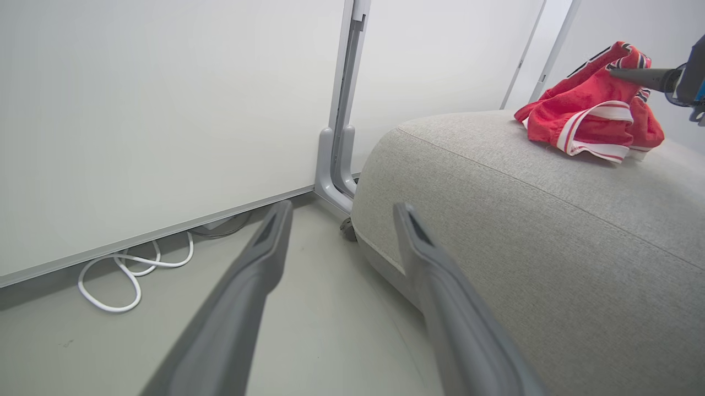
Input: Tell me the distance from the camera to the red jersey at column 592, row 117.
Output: Approx. 320 mm.
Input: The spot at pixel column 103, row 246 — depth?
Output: Approx. 451 mm.
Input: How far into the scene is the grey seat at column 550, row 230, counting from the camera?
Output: Approx. 287 mm.
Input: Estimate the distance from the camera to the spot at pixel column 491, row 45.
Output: Approx. 1017 mm.
